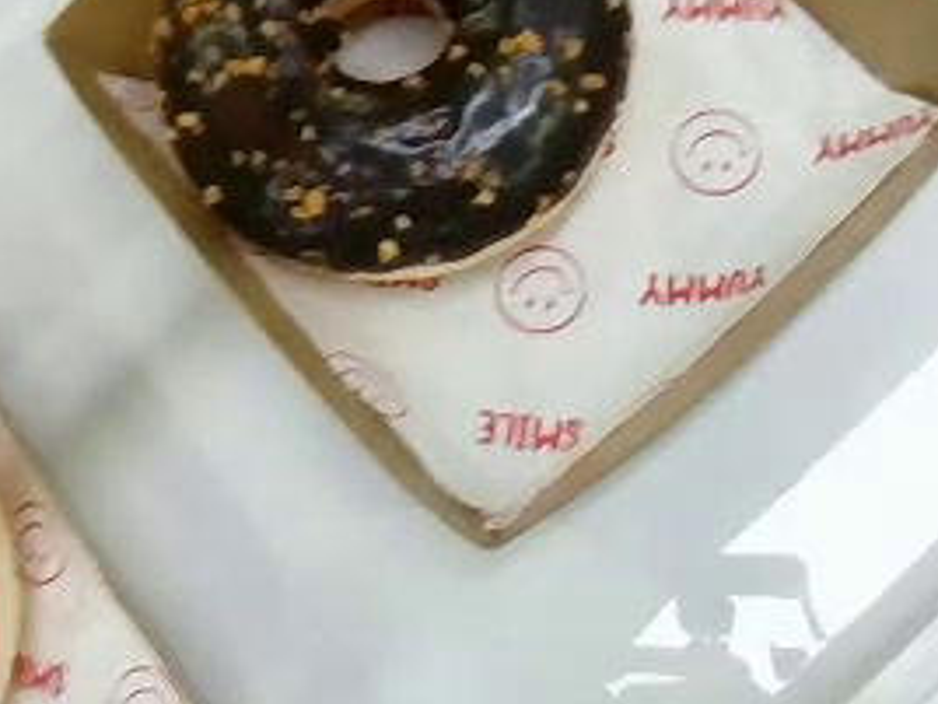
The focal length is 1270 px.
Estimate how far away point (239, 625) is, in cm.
22.9
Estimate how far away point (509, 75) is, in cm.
23.0
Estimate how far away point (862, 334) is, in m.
0.233
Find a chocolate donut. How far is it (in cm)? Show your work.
Position in the image: (334, 169)
Edges: (164, 90), (626, 9)
Size in the image = √((626 − 164)² + (90 − 9)²) = 469 px
Real size ≈ 9.0 cm
Distance from the camera = focal length × real size / size in the image = 1270 × 9.0 / 469 = 24.4 cm
